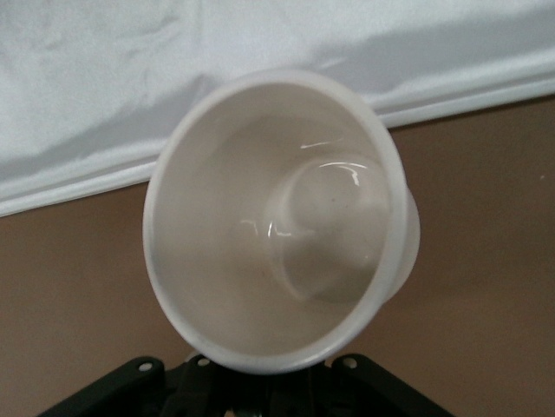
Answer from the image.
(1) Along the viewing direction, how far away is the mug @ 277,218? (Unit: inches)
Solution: Roughly 7.5 inches.
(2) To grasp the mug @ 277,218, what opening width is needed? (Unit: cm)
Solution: Looks like 9.1 centimetres.
